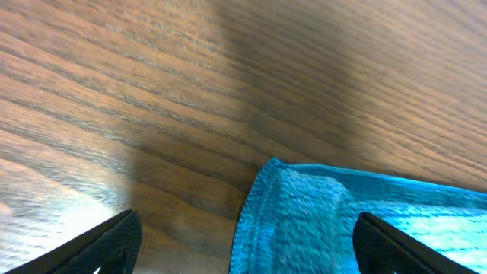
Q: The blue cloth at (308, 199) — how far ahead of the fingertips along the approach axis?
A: 3.6 cm
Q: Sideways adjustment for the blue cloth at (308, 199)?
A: 3.5 cm right
